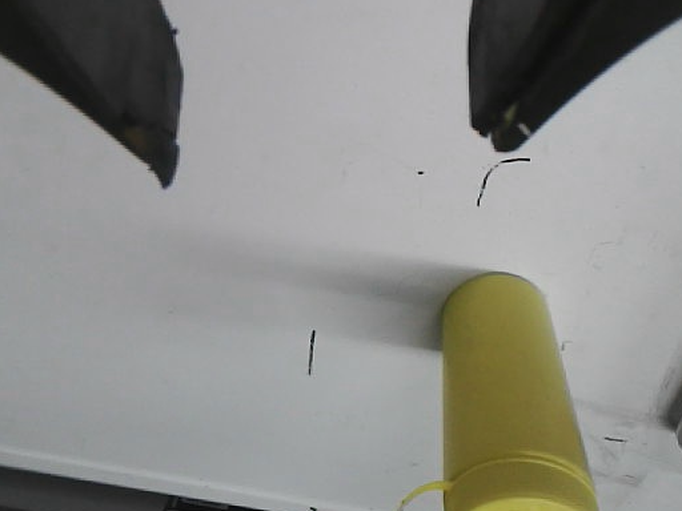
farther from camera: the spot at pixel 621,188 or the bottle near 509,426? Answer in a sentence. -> Of the pair the spot at pixel 621,188 and the bottle near 509,426, the one farther out is the spot at pixel 621,188.
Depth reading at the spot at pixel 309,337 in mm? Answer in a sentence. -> From the look of it, the spot at pixel 309,337 is 426 mm from the camera.
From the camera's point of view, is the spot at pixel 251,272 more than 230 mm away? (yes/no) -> yes
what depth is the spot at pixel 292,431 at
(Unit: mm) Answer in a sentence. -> The depth at the spot at pixel 292,431 is 471 mm.
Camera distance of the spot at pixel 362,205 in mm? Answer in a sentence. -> The distance between the lens and the spot at pixel 362,205 is 374 mm.
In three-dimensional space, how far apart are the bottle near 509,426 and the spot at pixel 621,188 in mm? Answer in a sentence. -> The segment joining the bottle near 509,426 and the spot at pixel 621,188 has a length of 151 mm.
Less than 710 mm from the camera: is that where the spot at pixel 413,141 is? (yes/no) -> yes
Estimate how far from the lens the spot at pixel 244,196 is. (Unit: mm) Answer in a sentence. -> From where the picture was taken, the spot at pixel 244,196 is about 381 mm away.
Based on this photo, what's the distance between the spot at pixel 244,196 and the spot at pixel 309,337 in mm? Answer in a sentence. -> The vector from the spot at pixel 244,196 to the spot at pixel 309,337 has a length of 105 mm.
